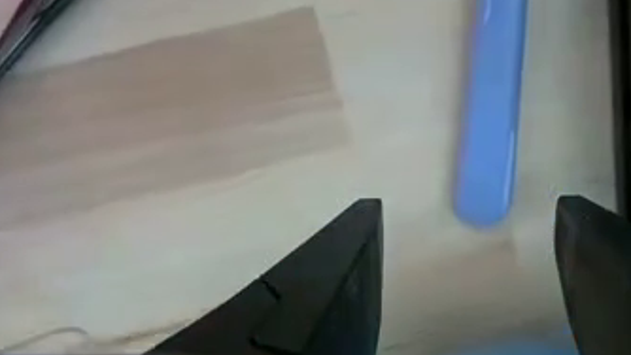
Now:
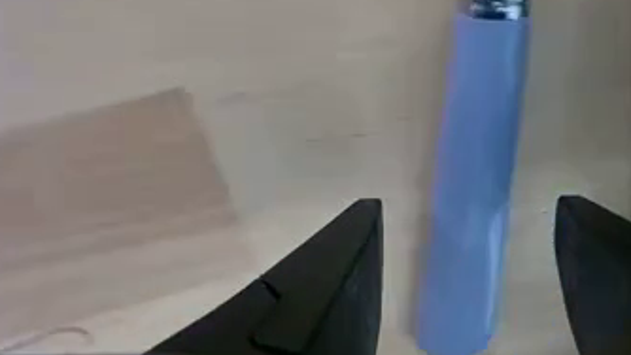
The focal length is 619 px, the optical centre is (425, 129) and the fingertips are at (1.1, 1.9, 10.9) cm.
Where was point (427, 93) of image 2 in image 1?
[465, 13]
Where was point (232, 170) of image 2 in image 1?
[339, 64]
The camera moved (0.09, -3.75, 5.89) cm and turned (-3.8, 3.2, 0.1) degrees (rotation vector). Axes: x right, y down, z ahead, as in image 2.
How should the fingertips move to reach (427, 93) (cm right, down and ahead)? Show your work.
Match in image 1: (465, 13)
Lens distortion: small
Without the rotation = (465, 13) rotated by (3.8, -3.2, -0.1) degrees = (430, -30)
Disparity in y = -30 - 93 = -123 px
Pixels from centre = -30 - 129 = -159 px
Depth = (focal length * move down - pixels from centre * move ahead) / disparity = (619 * (-3.75) - (-159) * 5.89) / (-123) = (-2321.25 - (-936.51)) / (-123) = -1384.74 / (-123) = 11.3 cm
Right of the camera = (x - centre x) * depth / focal length = (427 - 425) * 11.3 / 619 = 0.0 cm
Down from the camera = (y - centre y) * depth / focal length = (93 - 129) * 11.3 / 619 = -0.7 cm
From the fingertips = (right, down, depth) - fingertips = (0.0, -0.7, 11.3) - (1.1, 1.9, 10.9) = (-1.1, -2.6, 0.4) cm
Between the fingers? no
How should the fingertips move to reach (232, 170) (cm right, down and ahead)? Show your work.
Match in image 1: (339, 64)
Lens distortion: small
Without the rotation = (339, 64) rotated by (3.8, -3.2, -0.1) degrees = (302, 21)
Disparity in y = 21 - 170 = -149 px
Pixels from centre = 21 - 129 = -108 px
Depth = (focal length * move down - pixels from centre * move ahead) / disparity = (619 * (-3.75) - (-108) * 5.89) / (-149) = (-2321.25 - (-636.12)) / (-149) = -1685.13 / (-149) = 11.3 cm
Right of the camera = (x - centre x) * depth / focal length = (232 - 425) * 11.3 / 619 = -3.5 cm
Down from the camera = (y - centre y) * depth / focal length = (170 - 129) * 11.3 / 619 = 0.7 cm
From the fingertips = (right, down, depth) - fingertips = (-3.5, 0.7, 11.3) - (1.1, 1.9, 10.9) = (-4.6, -1.2, 0.4) cm
Between the fingers? maybe
